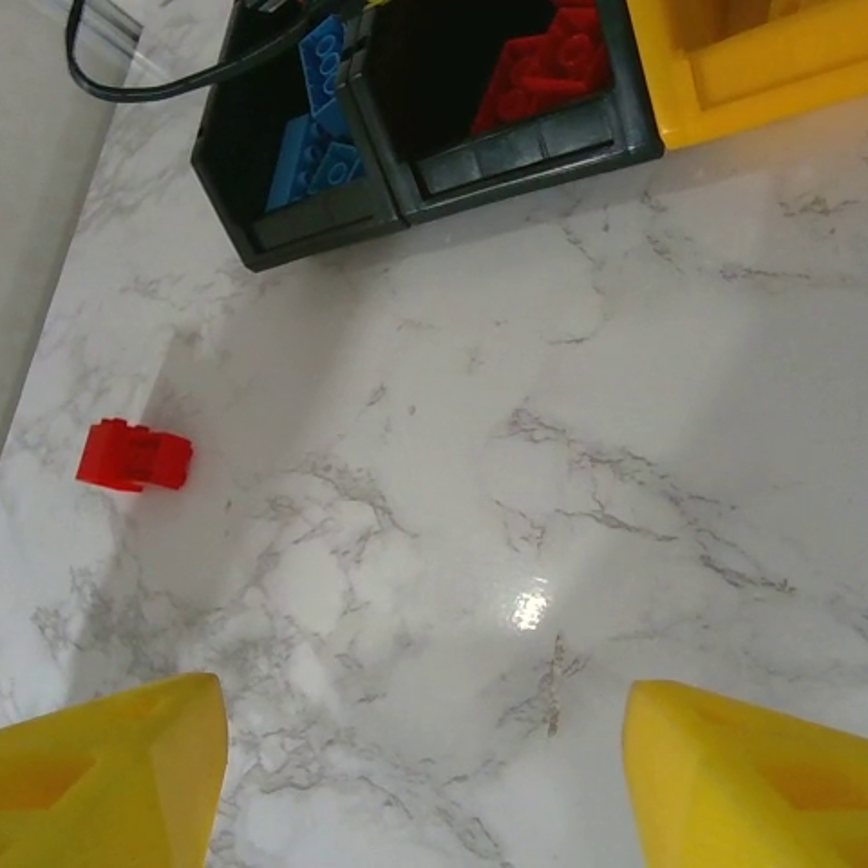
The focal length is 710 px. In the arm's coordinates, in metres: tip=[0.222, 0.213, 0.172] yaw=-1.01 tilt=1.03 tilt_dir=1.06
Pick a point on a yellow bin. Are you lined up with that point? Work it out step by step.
Yellow bin: at (733, 64)
Going straight down, the gripper lands at: (767, 736)
Gap right in the picture: about 0.040 m (measured in the arm's xy plane; from this camera angle, the point appears left of the landing spot)
Gap up in the picture: about 0.198 m
Picture right, in the arm's axes = (cos(yaw), sin(yaw)) = (cos(-1.01), sin(-1.01)) = (0.532, -0.847)
Picture up, in the arm's axes = (-sin(yaw), cos(yaw)) = (0.847, 0.532)
Move = gap right * picture right + gap up * picture up = 0.040 * (0.532, -0.847) + 0.198 * (0.847, 0.532) = (0.189, 0.071) m
New position = tip + move = (0.222, 0.213) + (0.189, 0.071) = (0.411, 0.284) m
Length of the move = sqrt(0.189^2 + 0.071^2) = 0.202 m
Lined up (within 0.02 m)? 0.202 >= 0.02, so no
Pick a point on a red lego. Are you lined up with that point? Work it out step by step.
Red lego: at (125, 456)
Going straight down, the gripper lands at: (767, 736)
Gap right in the picture: about -0.345 m
Gap up in the picture: about 0.166 m
Picture right, in the arm's axes = (cos(yaw), sin(yaw)) = (cos(-1.01), sin(-1.01)) = (0.532, -0.847)
Picture up, in the arm's axes = (-sin(yaw), cos(yaw)) = (0.847, 0.532)
Move = gap right * picture right + gap up * picture up = -0.345 * (0.532, -0.847) + 0.166 * (0.847, 0.532) = (-0.043, 0.381) m
New position = tip + move = (0.222, 0.213) + (-0.043, 0.381) = (0.179, 0.594) m
Length of the move = sqrt((-0.043)^2 + 0.381^2) = 0.383 m
Lined up (within 0.02 m)? 0.383 >= 0.02, so no
